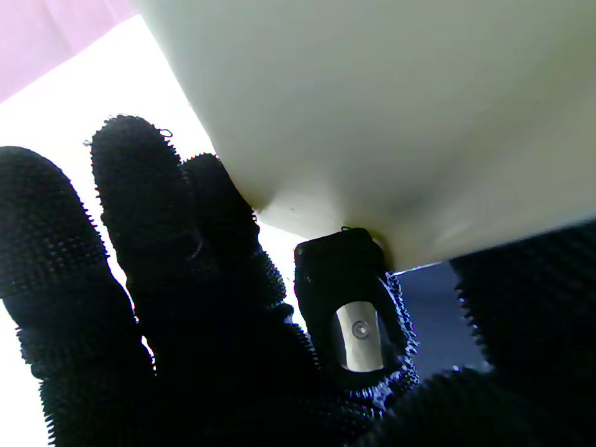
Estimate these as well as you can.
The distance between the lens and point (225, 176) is 10 centimeters.
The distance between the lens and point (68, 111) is 54 centimeters.
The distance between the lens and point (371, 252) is 8 centimeters.
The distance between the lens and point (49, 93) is 51 centimeters.
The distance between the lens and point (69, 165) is 55 centimeters.
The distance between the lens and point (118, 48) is 57 centimeters.
